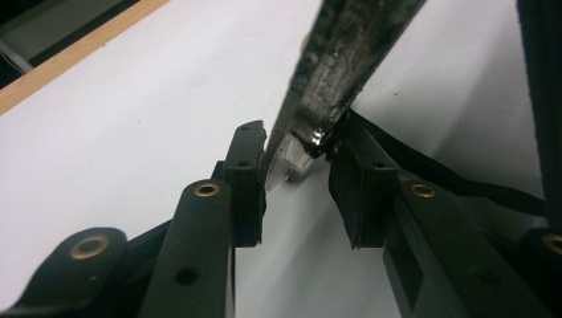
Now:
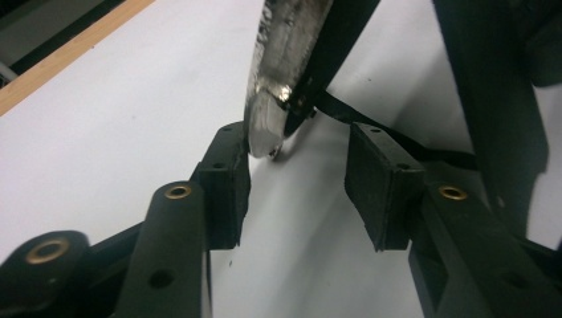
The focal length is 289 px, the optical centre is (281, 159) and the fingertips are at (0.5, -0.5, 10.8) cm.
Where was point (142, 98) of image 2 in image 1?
[149, 101]
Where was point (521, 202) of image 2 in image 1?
out of view
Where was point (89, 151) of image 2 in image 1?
[91, 154]
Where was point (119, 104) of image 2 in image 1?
[126, 105]
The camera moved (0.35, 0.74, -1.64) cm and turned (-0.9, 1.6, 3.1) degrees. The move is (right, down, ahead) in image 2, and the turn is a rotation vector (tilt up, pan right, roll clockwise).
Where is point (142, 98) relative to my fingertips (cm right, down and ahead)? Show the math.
Match in image 1: (149, 101)
Lens distortion: small
Without the rotation = (149, 101) rotated by (0.9, -1.6, -3.1) degrees = (136, 103)
Disparity in x = 136 - 142 = -6 px, too small to triangulate
Depth ~ 22.7 cm
Right of the camera = (x - centre x) * depth / focal length = (142 - 281) * 22.7 / 289 = -10.9 cm
Down from the camera = (y - centre y) * depth / focal length = (98 - 159) * 22.7 / 289 = -4.8 cm
Offset = (right, down, depth) - fingertips = (-10.9, -4.8, 22.7) - (0.5, -0.5, 10.8) = (-11.4, -4.3, 11.9) cm
Between the fingers? no
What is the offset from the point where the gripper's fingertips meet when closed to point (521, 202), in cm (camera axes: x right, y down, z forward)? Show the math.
Match in image 1: out of view, so can't triangulate
Depth ~ 10.5 cm
Right of the camera = (x - centre x) * depth / focal length = (521 - 281) * 10.5 / 289 = 8.7 cm
Down from the camera = (y - centre y) * depth / focal length = (202 - 159) * 10.5 / 289 = 1.6 cm
Offset = (right, down, depth) - fingertips = (8.7, 1.6, 10.5) - (0.5, -0.5, 10.8) = (8.2, 2.1, -0.3) cm
Between the fingers? no
